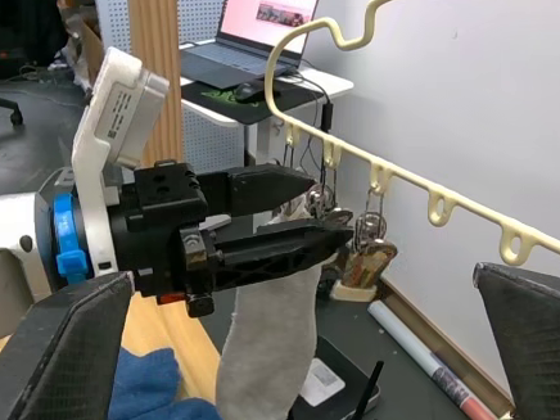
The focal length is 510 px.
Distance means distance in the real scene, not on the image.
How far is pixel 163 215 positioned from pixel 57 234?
0.145 ft

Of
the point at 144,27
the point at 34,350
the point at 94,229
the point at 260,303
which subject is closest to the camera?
the point at 34,350

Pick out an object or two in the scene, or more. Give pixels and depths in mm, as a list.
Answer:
- light grey sock (270, 335): 295 mm

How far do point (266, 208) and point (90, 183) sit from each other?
9.1 centimetres

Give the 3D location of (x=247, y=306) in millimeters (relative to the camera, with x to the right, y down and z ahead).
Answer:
(-18, 54, 279)

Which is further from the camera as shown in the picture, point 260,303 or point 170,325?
point 170,325

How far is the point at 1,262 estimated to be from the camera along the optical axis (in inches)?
7.27

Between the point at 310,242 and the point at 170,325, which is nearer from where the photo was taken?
the point at 310,242

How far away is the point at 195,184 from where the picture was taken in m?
0.214

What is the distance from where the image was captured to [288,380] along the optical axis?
0.328 meters

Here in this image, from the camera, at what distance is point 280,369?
318 millimetres

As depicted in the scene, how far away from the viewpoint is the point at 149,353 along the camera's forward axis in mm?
433

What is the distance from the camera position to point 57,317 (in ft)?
0.243

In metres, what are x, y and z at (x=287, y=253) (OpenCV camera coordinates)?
(0.003, 0.019, 0.217)

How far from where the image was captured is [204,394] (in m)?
0.408

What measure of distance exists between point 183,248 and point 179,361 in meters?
0.268

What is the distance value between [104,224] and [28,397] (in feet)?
0.470

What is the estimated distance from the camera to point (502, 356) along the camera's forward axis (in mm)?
99
